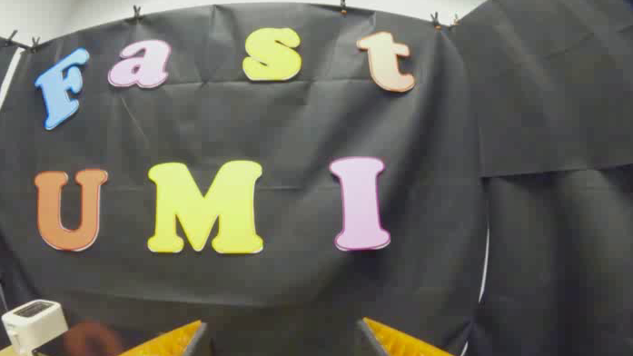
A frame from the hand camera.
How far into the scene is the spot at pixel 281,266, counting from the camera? The spot at pixel 281,266 sits about 77.5 centimetres away.
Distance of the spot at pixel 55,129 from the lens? About 70.9 centimetres from the camera.
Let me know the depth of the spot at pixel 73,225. It's roughly 66.3 centimetres from the lens.
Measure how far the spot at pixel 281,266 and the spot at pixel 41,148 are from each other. Looks like 96.6 centimetres.
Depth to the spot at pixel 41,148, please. The depth is 68.0 centimetres.
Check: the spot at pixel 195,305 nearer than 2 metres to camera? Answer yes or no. yes
